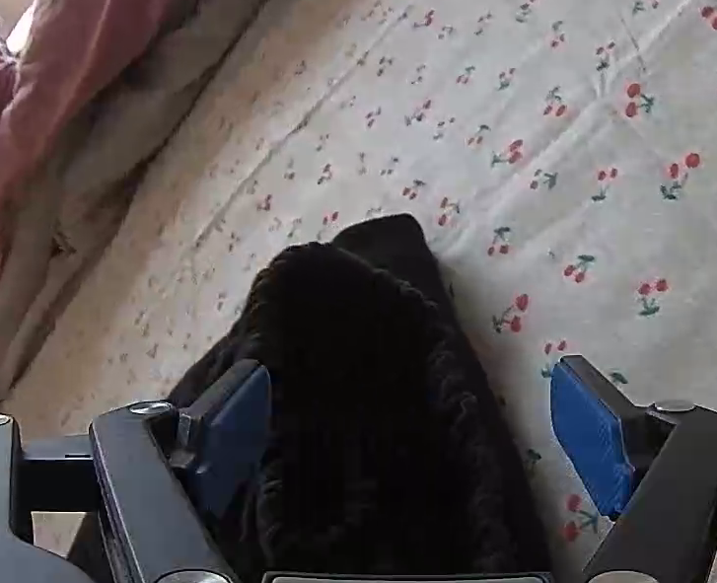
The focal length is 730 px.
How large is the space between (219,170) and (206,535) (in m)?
0.531

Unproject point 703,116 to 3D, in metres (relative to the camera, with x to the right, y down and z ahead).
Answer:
(0.117, -0.057, 0.226)

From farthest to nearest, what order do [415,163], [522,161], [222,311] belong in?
1. [222,311]
2. [415,163]
3. [522,161]

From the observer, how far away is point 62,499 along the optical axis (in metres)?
0.092

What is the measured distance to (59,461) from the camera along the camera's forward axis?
9.2cm

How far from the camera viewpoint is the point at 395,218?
0.324 metres

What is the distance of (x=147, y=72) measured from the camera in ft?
2.372

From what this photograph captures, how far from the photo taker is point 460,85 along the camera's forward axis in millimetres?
362

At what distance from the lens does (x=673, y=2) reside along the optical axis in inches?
10.12

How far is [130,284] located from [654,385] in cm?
54.5

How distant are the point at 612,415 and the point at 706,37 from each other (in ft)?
0.645

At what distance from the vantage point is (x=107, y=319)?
0.677m

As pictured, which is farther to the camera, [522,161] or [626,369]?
[522,161]

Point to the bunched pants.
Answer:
(370, 395)

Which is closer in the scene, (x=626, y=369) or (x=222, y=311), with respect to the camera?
(x=626, y=369)

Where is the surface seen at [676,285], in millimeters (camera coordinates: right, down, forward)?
(98, 0, 213)

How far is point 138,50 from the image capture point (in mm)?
703

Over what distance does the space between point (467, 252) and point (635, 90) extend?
9.4cm
